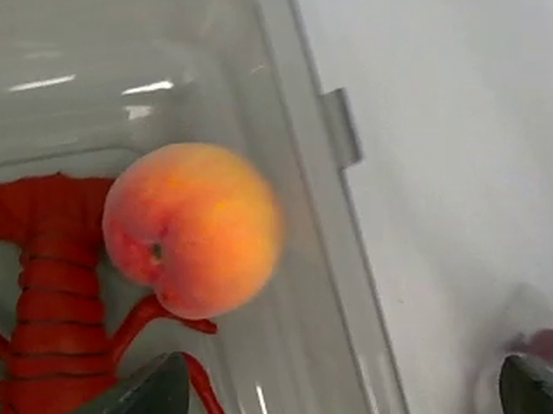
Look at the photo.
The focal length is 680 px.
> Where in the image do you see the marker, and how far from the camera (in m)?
I can't spot any marker.
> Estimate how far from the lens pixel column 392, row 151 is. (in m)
Roughly 0.407 m from the viewpoint.
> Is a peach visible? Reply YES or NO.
YES
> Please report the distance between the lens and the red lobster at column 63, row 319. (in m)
0.309 m, roughly.
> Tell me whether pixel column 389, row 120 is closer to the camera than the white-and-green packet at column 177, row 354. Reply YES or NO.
I can't tell, because I don't see any white-and-green packet.
